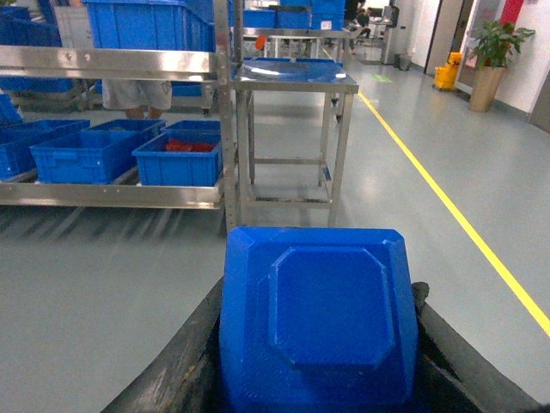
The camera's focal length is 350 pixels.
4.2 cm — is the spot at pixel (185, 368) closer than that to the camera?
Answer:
Nope.
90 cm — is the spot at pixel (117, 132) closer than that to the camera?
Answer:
Nope.
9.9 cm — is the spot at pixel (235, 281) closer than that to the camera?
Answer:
Yep.
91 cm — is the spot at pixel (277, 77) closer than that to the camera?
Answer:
Nope.
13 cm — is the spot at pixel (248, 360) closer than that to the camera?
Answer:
Yep.
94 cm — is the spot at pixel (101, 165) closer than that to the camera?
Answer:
Nope.
